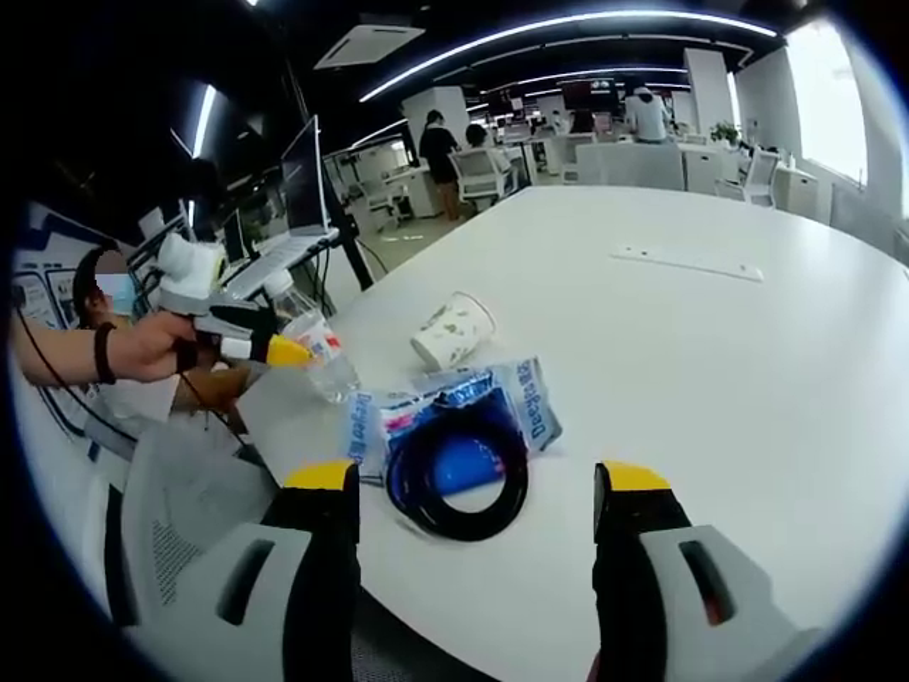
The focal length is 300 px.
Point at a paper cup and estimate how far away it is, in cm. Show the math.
Pixel: (462, 323)
Edge pixels: (426, 361), (481, 306)
Apparent size = √((481 − 426)² + (361 − 306)²) = 78 px
True size ≈ 8.6 cm
Distance from the camera = focal length × true size / apparent size = 300 × 8.6 / 78 = 33.1 cm
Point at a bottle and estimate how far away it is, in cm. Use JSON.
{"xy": [301, 320], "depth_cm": 28.0}
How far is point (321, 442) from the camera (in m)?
0.30
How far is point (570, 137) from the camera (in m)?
2.16
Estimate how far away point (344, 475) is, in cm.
9.3
